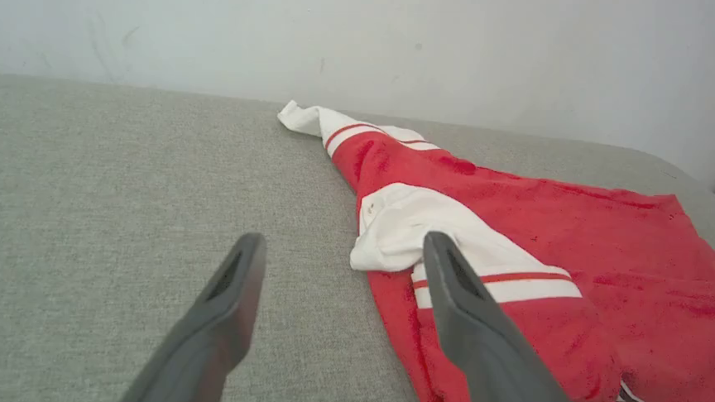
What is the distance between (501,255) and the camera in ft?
0.684

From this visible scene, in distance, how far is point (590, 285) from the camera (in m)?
0.278

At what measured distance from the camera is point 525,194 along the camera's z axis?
0.354m

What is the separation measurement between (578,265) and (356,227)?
16.5 centimetres

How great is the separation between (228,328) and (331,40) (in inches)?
19.85

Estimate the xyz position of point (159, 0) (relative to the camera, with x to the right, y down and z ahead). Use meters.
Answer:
(-0.225, -0.228, 0.449)

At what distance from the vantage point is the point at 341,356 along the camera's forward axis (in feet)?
0.662

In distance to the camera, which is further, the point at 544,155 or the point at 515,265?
the point at 544,155

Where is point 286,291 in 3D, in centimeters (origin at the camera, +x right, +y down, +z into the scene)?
(-3.8, 4.8, 22.0)

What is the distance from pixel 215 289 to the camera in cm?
8.2

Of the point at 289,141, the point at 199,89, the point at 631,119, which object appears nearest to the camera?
the point at 289,141

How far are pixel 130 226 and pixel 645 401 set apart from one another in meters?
0.303

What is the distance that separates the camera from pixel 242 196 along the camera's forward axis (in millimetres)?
271

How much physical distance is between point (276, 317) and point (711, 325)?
29.1cm

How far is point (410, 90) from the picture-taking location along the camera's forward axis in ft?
1.960

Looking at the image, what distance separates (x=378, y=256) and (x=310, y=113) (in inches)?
6.45

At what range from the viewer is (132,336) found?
18.3 cm

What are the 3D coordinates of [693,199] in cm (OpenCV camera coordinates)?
(41.8, -0.1, 49.8)

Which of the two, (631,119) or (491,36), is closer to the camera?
(491,36)

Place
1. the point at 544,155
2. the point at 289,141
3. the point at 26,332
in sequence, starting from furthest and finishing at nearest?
the point at 544,155 → the point at 289,141 → the point at 26,332

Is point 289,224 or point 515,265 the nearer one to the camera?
point 515,265

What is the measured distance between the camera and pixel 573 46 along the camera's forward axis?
60.6cm

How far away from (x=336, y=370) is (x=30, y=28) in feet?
1.682
